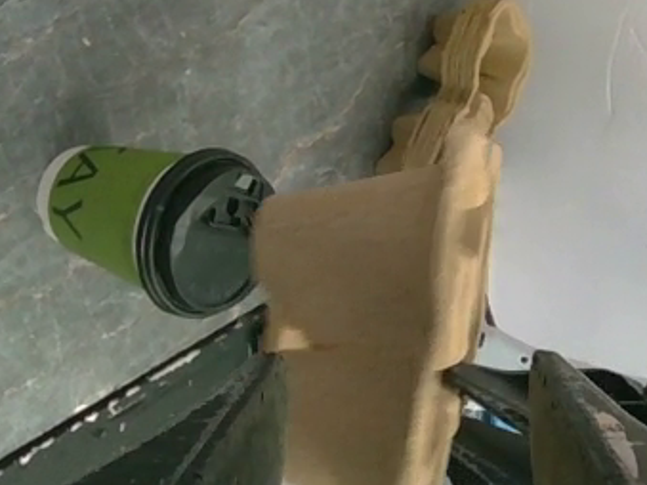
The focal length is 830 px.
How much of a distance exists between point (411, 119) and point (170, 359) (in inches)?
12.05

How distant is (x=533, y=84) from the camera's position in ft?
2.855

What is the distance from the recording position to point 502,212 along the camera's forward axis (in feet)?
3.136

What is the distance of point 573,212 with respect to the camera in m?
0.898

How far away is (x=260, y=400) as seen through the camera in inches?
4.79

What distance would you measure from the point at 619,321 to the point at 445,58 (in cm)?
38.3

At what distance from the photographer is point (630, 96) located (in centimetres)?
80.8

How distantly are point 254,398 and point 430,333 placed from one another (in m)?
0.065

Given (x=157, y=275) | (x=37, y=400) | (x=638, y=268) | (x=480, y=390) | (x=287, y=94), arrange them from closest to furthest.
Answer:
(x=480, y=390) → (x=157, y=275) → (x=37, y=400) → (x=287, y=94) → (x=638, y=268)

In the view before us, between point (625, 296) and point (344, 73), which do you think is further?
point (625, 296)

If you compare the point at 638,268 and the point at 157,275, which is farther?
the point at 638,268

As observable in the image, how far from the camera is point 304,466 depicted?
18.7cm

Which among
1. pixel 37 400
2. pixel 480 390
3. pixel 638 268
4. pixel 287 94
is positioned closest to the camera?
pixel 480 390

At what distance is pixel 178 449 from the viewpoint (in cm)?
9.6

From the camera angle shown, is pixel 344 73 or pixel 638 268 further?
pixel 638 268

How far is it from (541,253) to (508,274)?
0.056 m

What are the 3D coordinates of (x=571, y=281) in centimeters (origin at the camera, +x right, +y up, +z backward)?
(28.8, -4.5, -92.9)

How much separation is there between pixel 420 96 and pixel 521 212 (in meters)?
0.230

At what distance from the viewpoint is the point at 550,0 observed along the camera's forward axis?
2.705ft

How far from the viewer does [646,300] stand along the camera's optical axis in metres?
0.878

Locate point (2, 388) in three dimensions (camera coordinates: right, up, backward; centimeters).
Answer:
(-18.2, -8.4, -49.5)

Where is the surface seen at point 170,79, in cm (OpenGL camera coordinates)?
(-9.5, 10.4, -54.0)

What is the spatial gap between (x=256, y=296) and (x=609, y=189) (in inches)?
16.66
